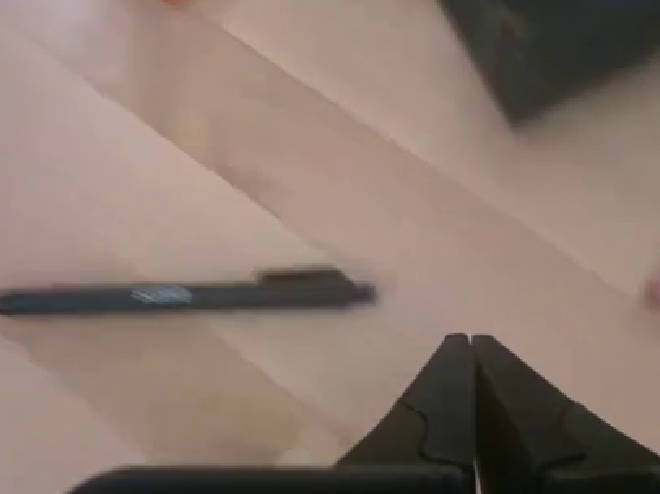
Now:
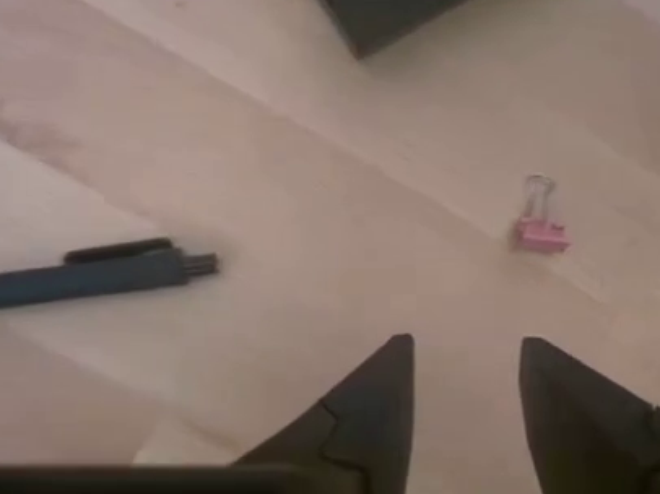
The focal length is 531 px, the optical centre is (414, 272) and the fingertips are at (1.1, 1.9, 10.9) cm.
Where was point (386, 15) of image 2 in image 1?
[542, 85]
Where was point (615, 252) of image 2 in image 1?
out of view
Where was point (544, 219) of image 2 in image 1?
out of view
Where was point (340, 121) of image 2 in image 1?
[492, 181]
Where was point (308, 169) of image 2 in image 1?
[459, 221]
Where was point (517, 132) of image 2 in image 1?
[659, 201]
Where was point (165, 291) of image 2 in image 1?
[329, 312]
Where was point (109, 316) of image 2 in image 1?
[284, 328]
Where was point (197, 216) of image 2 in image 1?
[362, 252]
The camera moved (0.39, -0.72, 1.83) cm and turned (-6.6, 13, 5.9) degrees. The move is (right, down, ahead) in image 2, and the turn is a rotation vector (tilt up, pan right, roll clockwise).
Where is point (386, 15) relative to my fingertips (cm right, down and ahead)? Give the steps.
Match in image 1: (542, 85)
Lens distortion: small, but the shift is too small to rely on once the turn is undone
Estimated depth ≈ 15.9 cm
Right of the camera = (x - centre x) × depth / focal length = (386 - 414) × 15.9 / 531 = -0.8 cm
Down from the camera = (y - centre y) × depth / focal length = (15 - 272) × 15.9 / 531 = -7.7 cm
Offset = (right, down, depth) - fingertips = (-0.8, -7.7, 15.9) - (1.1, 1.9, 10.9) = (-1.9, -9.6, 5.0) cm
If I closed now, would that point be between the fingertips? no
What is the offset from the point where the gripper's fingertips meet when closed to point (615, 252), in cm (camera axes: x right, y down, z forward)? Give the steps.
Match in image 1: out of view, so can't triangulate
Estimated depth ≈ 17.2 cm
Right of the camera = (x - centre x) × depth / focal length = (615 - 414) × 17.2 / 531 = 6.5 cm
Down from the camera = (y - centre y) × depth / focal length = (252 - 272) × 17.2 / 531 = -0.6 cm
Offset = (right, down, depth) - fingertips = (6.5, -0.6, 17.2) - (1.1, 1.9, 10.9) = (5.4, -2.5, 6.3) cm
If I closed now, would that point be between the fingertips? no
